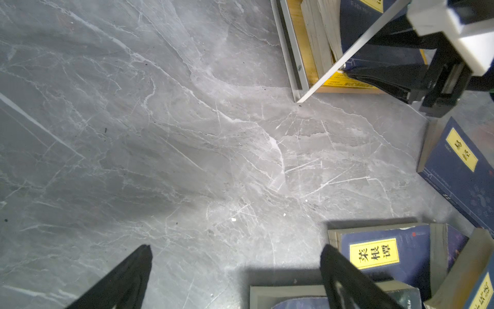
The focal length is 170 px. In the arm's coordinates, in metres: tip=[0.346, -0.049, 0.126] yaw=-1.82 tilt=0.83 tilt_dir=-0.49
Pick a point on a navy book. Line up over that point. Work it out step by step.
Navy book: pixel (388, 251)
Going straight down, the gripper lands at: (211, 237)
Error right in the picture ~ 0.249 m
Error up in the picture ~ -0.024 m
Picture right, in the arm's axes = (cos(yaw), sin(yaw)) = (cos(-1.82), sin(-1.82)) = (-0.247, -0.969)
Picture up, in the arm's axes = (-sin(yaw), cos(yaw)) = (0.969, -0.247)
Move = error right * picture right + error up * picture up = 0.249 * (-0.247, -0.969) + (-0.024) * (0.969, -0.247) = (-0.085, -0.235) m
New position = tip + move = (0.346, -0.049) + (-0.085, -0.235) = (0.261, -0.284) m
Length of the move = sqrt((-0.085)**2 + (-0.235)**2) = 0.250 m
Lined up to begin with (within 0.02 m)? 0.250 >= 0.02, so no
